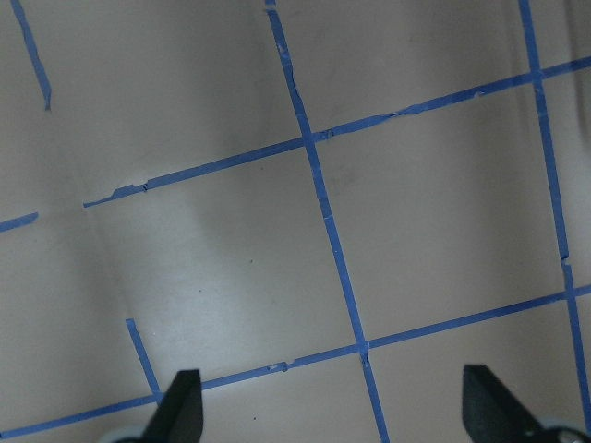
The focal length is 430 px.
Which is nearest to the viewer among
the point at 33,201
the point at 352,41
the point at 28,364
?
the point at 352,41

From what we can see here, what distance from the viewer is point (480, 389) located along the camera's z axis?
13.0cm

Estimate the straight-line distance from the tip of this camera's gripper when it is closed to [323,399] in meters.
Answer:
0.38

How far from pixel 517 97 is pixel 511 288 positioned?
0.671 ft

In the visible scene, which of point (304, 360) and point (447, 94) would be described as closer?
point (447, 94)

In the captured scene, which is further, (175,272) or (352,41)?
(175,272)

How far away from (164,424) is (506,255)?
0.44 metres

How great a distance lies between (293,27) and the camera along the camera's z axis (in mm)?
423

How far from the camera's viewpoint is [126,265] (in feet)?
1.55

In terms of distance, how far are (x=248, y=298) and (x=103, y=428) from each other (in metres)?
0.24

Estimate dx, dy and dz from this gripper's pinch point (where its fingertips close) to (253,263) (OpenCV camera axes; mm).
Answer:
(-60, -12, 311)

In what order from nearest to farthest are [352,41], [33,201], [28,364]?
[352,41]
[33,201]
[28,364]

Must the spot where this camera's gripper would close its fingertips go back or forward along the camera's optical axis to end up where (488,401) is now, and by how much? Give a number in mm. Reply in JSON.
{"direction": "back", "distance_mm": 35}

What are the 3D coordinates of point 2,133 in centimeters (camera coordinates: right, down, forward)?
(-30.8, -9.2, 44.6)

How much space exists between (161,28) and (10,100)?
0.571 ft

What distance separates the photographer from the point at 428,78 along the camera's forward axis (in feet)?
1.42

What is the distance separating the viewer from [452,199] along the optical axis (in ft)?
1.50

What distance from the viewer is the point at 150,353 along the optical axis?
0.49 metres

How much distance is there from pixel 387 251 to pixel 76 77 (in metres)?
0.37

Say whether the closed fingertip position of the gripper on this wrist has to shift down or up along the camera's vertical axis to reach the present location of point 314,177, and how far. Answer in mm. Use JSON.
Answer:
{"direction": "up", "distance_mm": 104}

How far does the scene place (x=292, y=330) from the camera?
487 mm

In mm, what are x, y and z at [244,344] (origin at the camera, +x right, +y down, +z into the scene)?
(-61, 141, 491)

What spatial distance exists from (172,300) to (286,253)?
140 millimetres

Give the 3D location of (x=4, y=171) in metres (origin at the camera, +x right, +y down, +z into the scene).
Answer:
(-0.311, -0.054, 0.454)

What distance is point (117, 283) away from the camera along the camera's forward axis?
1.566 feet

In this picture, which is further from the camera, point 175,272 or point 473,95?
point 175,272

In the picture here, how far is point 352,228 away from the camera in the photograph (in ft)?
1.52
